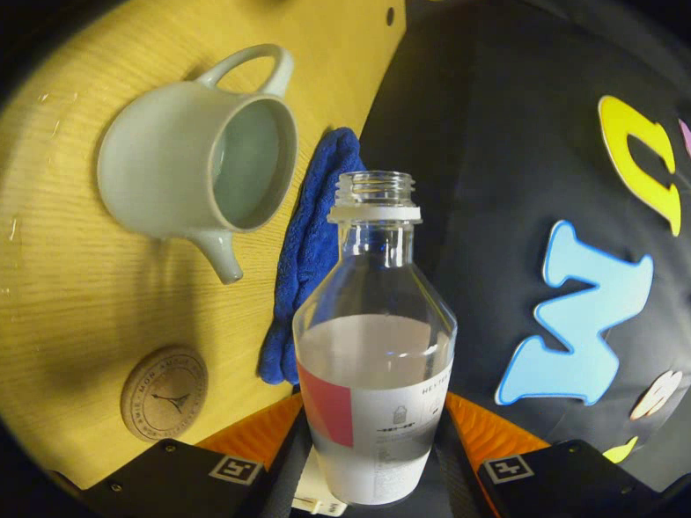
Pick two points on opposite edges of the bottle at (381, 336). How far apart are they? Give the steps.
Physical size ≈ 5.4 cm
Edges: (294, 347), (456, 327)
Apparent size = sqrt((456 - 294)^2 + (347 - 327)^2) = 163 px
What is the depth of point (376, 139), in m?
0.407
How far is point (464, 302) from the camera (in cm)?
39.3
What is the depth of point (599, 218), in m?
0.348
